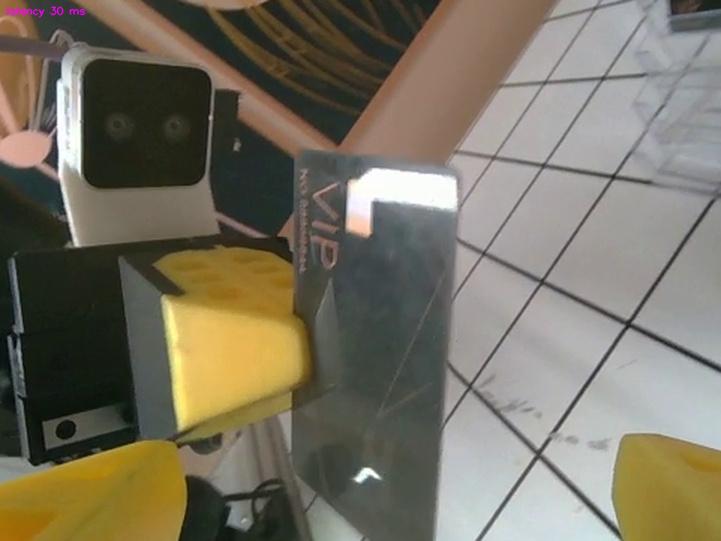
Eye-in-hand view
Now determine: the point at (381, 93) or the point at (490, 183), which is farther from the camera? point at (381, 93)
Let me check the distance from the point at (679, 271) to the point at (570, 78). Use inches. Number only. 12.2
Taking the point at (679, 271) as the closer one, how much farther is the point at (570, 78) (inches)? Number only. 9.3
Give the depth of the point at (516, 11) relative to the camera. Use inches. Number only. 30.1
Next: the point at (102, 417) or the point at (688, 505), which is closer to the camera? point at (688, 505)
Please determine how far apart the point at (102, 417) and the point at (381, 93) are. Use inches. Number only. 24.8
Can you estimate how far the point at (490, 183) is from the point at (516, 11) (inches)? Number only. 12.0
